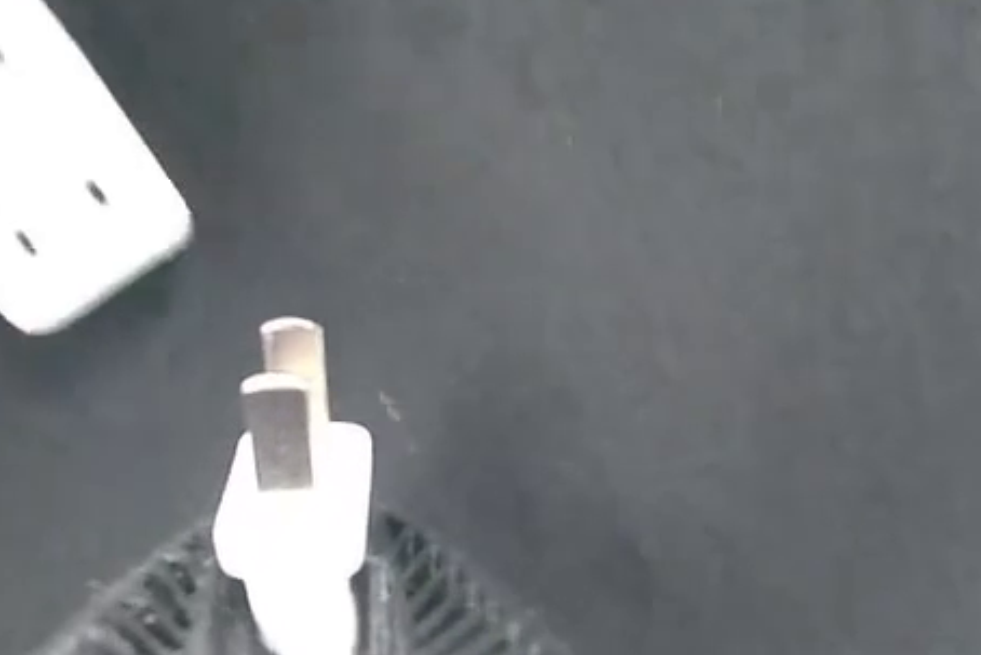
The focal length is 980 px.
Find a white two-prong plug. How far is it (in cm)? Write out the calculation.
Location: (297, 498)
Edge pixels: (214, 537), (365, 542)
Span in pixels = sqrt((365 - 214)^2 + (542 - 537)^2) = 151 px
Real span: about 1.8 cm
Depth = focal length * real span / span in pixels = 980 * 1.8 / 151 = 11.7 cm
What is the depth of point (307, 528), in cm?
11.1
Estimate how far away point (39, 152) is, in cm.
14.1
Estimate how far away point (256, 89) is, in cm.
15.4
